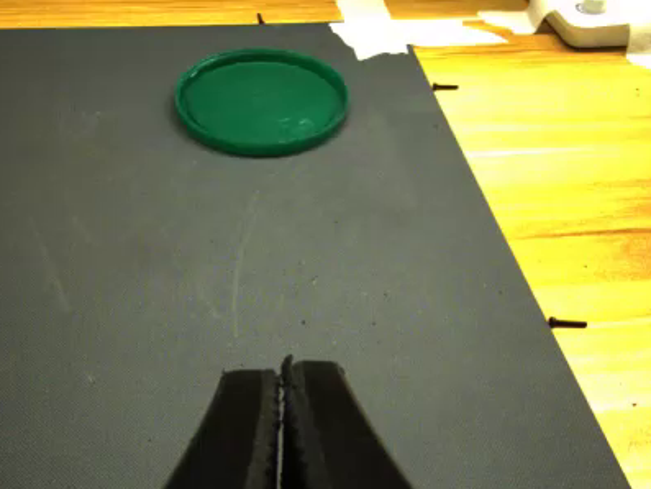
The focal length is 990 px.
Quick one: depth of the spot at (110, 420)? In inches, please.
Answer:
The depth is 11.5 inches.
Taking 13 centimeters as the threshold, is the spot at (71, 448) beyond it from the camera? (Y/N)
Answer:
Y
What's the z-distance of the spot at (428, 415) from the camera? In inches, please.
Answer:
11.9 inches from the camera.
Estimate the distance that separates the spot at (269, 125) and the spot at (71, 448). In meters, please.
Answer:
approx 0.179 meters
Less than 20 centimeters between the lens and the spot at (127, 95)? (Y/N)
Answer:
N
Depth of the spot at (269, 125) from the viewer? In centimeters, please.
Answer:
41.6 centimeters, roughly.
